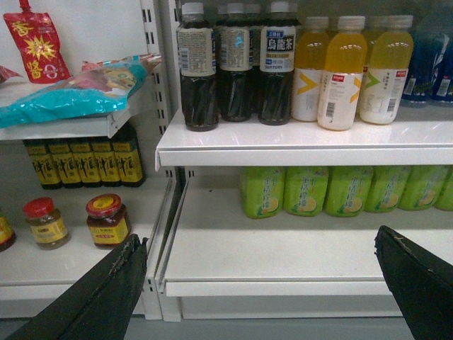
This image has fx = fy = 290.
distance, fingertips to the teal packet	0.445 m
